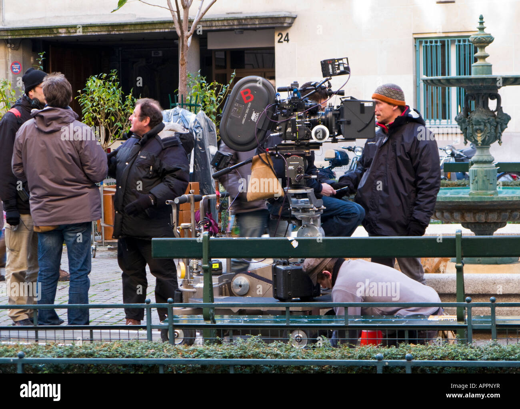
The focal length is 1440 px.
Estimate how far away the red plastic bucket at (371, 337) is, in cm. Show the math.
Opposite edges: (360, 337), (382, 337)
Physical size ≈ 12.1 cm
Size in the image = 382 - 360 = 22 px
Depth = focal length × physical size / size in the image = 1440 × 12.1 / 22 = 792.0 cm
